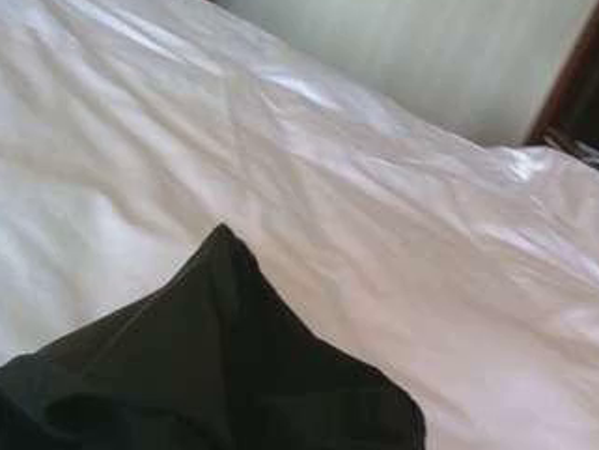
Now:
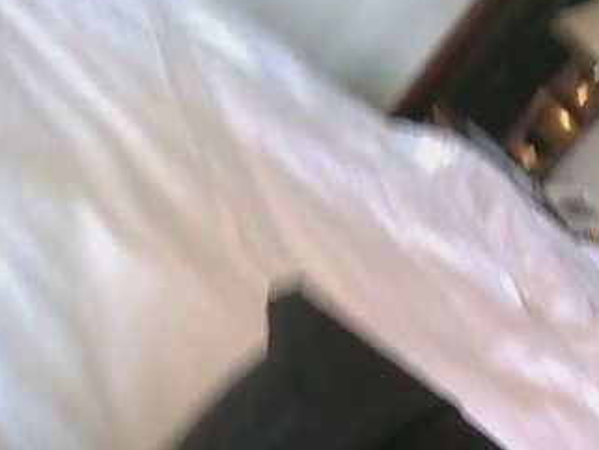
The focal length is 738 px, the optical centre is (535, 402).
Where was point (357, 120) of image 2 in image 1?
[439, 141]
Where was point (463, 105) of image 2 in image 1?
[587, 134]
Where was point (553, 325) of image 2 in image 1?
out of view
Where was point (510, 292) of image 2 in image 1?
[597, 276]
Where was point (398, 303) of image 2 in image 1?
[442, 278]
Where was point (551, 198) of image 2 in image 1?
out of view
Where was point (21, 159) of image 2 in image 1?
[56, 173]
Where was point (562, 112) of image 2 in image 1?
out of view
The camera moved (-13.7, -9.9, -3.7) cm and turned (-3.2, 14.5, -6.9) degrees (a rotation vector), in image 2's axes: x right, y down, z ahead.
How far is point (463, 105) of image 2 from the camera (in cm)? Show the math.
Same point in image 1: (587, 134)
Lens distortion: small
With the camera's turn undone = (587, 134) rotated by (3.2, -14.5, 6.9) degrees = (434, 81)
Disparity in x = 434 - 463 = -29 px
Pixels from centre = 434 - 535 = -101 px
Depth = (focal length · move right - pixels from centre · move ahead) / disparity = (738 · (-13.7) - (-101) · (-3.7)) / (-29) = (-10110.6 - 373.7) / (-29) = -10484.3 / (-29) = 361.5 cm
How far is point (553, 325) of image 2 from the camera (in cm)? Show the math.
Same point in image 1: out of view, so can't triangulate
Depth by eye ≈ 122.6 cm
